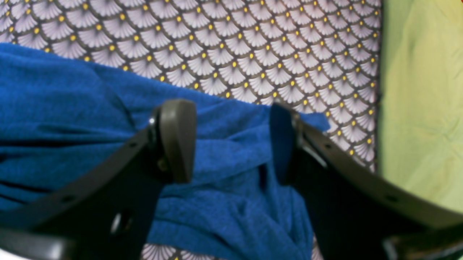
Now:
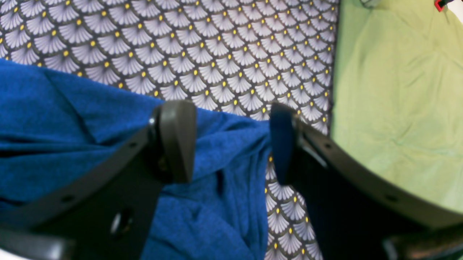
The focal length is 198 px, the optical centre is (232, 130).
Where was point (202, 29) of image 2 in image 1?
[239, 19]
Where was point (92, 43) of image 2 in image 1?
[136, 38]
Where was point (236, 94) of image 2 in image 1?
[275, 86]
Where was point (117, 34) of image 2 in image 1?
[158, 27]
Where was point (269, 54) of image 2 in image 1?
[308, 43]
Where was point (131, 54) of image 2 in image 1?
[171, 47]
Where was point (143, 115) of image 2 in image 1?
hidden
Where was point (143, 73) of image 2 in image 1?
[183, 66]
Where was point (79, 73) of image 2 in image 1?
[125, 67]
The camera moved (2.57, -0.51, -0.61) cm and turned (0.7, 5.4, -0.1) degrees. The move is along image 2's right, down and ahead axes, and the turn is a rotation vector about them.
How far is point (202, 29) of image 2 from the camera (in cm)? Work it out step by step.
In image 1: (239, 19)
Lens distortion: small
Corrected for the turn = (239, 19) rotated by (-0.7, -5.4, 0.1) degrees = (221, 22)
Disparity in x = 221 - 202 = 19 px
Pixels from centre = 221 - 232 = -11 px
Depth = (focal length * move right - pixels from centre * move ahead) / disparity = (198 * 2.57 - (-11) * (-0.61)) / 19 = (508.86 - 6.71) / 19 = 502.15 / 19 = 26.4 cm
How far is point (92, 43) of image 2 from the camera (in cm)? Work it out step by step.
In image 1: (136, 38)
Lens distortion: small
Corrected for the turn = (136, 38) rotated by (-0.7, -5.4, 0.1) degrees = (113, 36)
Disparity in x = 113 - 92 = 21 px
Pixels from centre = 113 - 232 = -119 px
Depth = (focal length * move right - pixels from centre * move ahead) / disparity = (198 * 2.57 - (-119) * (-0.61)) / 21 = (508.86 - 72.59) / 21 = 436.27 / 21 = 20.8 cm
